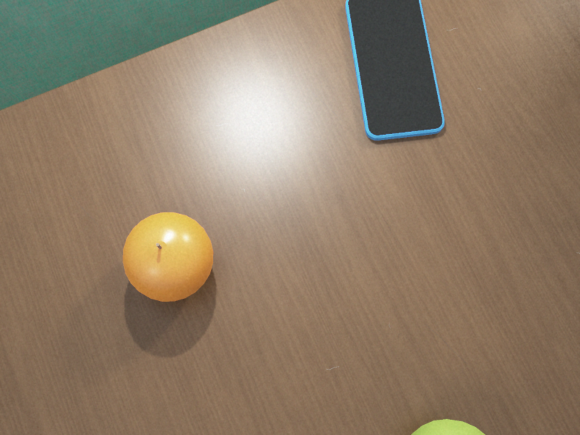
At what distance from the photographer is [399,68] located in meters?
0.58

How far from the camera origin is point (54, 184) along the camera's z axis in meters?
0.56

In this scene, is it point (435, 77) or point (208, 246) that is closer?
point (208, 246)

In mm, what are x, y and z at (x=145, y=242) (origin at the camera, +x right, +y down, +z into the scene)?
(-108, 19, 478)

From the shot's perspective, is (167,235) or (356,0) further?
(356,0)

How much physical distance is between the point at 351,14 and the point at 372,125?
0.11 metres

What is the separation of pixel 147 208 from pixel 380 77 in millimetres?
237

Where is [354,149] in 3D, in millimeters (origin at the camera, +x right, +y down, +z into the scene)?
(57, -60, 564)

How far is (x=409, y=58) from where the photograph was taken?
0.58 meters

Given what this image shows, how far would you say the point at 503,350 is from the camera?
517mm

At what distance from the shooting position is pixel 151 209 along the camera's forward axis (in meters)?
0.55

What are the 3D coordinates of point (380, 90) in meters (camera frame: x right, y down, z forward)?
(0.081, -0.113, 0.570)

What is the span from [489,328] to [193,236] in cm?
25.0

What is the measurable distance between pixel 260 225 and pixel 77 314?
0.551 ft

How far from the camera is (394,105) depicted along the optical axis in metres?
0.57

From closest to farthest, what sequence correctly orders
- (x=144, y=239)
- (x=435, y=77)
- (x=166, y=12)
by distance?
(x=144, y=239) < (x=435, y=77) < (x=166, y=12)

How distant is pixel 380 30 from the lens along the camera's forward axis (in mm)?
587

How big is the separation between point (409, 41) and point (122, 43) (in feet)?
1.30

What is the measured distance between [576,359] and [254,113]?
1.114 ft

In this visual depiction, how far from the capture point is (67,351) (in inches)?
20.45

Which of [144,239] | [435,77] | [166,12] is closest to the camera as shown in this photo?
[144,239]

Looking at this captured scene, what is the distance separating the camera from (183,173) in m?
0.56
